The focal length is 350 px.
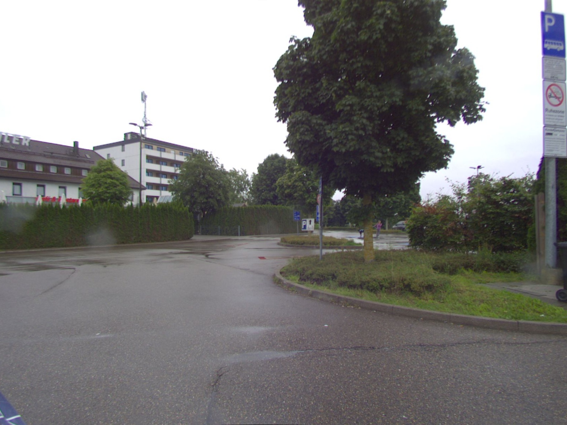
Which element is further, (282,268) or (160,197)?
(160,197)

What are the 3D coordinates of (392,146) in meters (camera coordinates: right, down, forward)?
(2.22, -1.31, 7.32)

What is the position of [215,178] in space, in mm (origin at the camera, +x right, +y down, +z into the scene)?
(-6886, -3313, 35438)

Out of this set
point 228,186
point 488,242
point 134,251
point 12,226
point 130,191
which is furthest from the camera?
point 228,186

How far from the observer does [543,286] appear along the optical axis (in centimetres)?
688

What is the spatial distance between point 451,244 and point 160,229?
22431 mm

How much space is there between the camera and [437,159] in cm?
715

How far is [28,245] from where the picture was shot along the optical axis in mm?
22045

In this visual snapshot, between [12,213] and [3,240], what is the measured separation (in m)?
1.69

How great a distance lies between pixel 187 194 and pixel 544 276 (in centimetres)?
3199

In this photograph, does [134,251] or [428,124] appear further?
[134,251]

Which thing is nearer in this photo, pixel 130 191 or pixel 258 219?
pixel 130 191

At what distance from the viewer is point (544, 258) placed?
309 inches

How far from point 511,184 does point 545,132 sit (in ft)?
11.7

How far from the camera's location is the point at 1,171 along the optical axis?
3940 cm

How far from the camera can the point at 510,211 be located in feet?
33.2

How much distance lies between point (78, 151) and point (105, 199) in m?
30.2

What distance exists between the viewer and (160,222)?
27860mm

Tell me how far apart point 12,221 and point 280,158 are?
116ft

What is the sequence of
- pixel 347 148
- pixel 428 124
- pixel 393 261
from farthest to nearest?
1. pixel 393 261
2. pixel 428 124
3. pixel 347 148

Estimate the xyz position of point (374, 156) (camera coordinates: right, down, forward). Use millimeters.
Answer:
(1749, -1061, 6926)

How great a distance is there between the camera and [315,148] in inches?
295

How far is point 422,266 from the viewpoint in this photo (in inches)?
291
